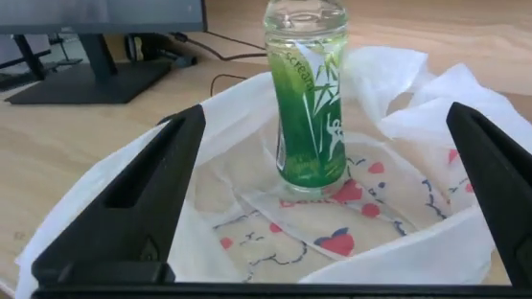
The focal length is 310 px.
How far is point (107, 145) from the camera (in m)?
0.41
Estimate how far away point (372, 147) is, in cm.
32.3
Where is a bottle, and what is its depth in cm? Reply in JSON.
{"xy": [305, 16], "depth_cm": 21.1}
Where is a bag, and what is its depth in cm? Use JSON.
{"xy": [280, 237], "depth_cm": 25.8}
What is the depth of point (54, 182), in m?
0.35
